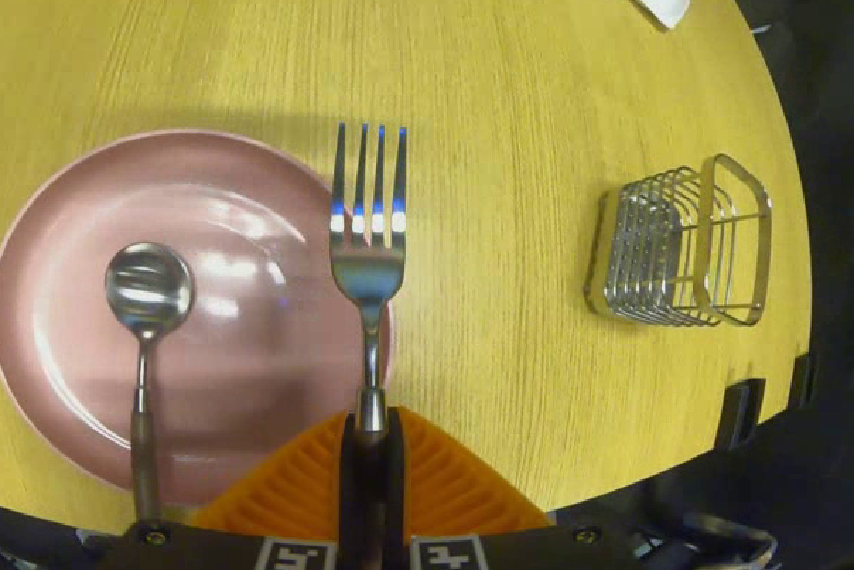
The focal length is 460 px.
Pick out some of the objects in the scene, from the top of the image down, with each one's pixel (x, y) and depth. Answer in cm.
- metal wire basket: [680, 246], 28.9 cm
- metal spoon: [149, 287], 19.3 cm

